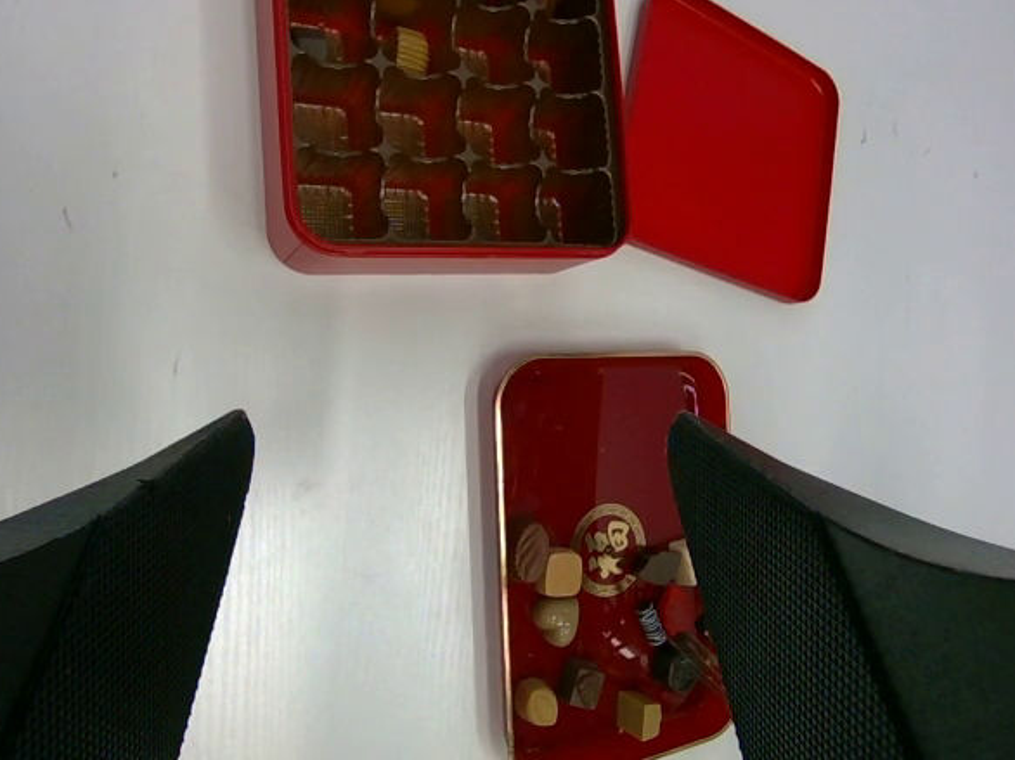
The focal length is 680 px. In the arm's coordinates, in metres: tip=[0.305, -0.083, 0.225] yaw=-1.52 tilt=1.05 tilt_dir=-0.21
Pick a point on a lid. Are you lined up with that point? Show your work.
Lid: pixel (733, 115)
Spot straight below the gripper: (288, 431)
Error right in the picture ≈ 0.300 m
Error up in the picture ≈ 0.220 m
Picture right, in the arm's axes = (cos(yaw), sin(yaw)) = (cos(-1.52), sin(-1.52)) = (0.051, -0.999)
Picture up, in the arm's axes = (-sin(yaw), cos(yaw)) = (0.999, 0.051)
Move = error right × picture right + error up × picture up = 0.300 × (0.051, -0.999) + 0.220 × (0.999, 0.051) = (0.235, -0.288) m
Goal = tip + move = (0.305, -0.083) + (0.235, -0.288) = (0.540, -0.371) m
Length of the move = √(0.235² + (-0.288)²) = 0.372 m
Lined up (within 0.02 m)? 0.372 ≥ 0.02, so no
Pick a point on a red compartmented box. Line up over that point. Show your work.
Red compartmented box: pixel (485, 163)
Spot straight below the gripper: (288, 431)
Error right in the picture ≈ 0.088 m
Error up in the picture ≈ 0.137 m
Picture right, in the arm's axes = (cos(yaw), sin(yaw)) = (cos(-1.52), sin(-1.52)) = (0.051, -0.999)
Picture up, in the arm's axes = (-sin(yaw), cos(yaw)) = (0.999, 0.051)
Move = error right × picture right + error up × picture up = 0.088 × (0.051, -0.999) + 0.137 × (0.999, 0.051) = (0.141, -0.081) m
Goal = tip + move = (0.305, -0.083) + (0.141, -0.081) = (0.446, -0.164) m
Length of the move = √(0.141² + (-0.081)²) = 0.163 m
Lined up before the move (within 0.02 m)? 0.163 ≥ 0.02, so no
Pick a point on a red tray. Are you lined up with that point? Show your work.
Red tray: pixel (582, 421)
Spot straight below the gripper: (288, 431)
Error right in the picture ≈ 0.172 m
Error up in the picture ≈ 0.004 m
Picture right, in the arm's axes = (cos(yaw), sin(yaw)) = (cos(-1.52), sin(-1.52)) = (0.051, -0.999)
Picture up, in the arm's axes = (-sin(yaw), cos(yaw)) = (0.999, 0.051)
Move = error right × picture right + error up × picture up = 0.172 × (0.051, -0.999) + 0.004 × (0.999, 0.051) = (0.013, -0.172) m
Goal = tip + move = (0.305, -0.083) + (0.013, -0.172) = (0.318, -0.255) m
Length of the move = √(0.013² + (-0.172)²) = 0.172 m
Lined up (within 0.02 m)? 0.172 ≥ 0.02, so no
